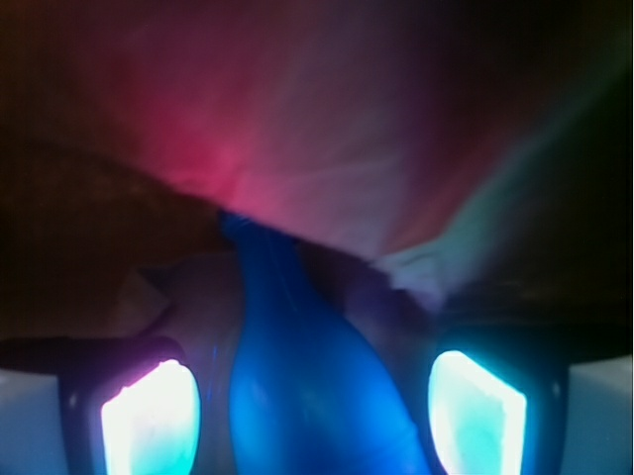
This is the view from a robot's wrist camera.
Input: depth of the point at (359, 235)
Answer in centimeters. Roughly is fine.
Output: Its depth is about 10 centimeters.
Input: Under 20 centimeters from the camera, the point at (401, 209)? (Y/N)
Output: Y
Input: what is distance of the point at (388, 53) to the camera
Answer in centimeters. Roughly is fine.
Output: About 9 centimeters from the camera.
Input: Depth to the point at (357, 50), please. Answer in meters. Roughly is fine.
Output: 0.09 meters or so.
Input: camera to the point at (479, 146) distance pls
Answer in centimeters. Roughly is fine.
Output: That's 10 centimeters.
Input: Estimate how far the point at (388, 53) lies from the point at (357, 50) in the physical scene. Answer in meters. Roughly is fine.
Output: 0.01 meters
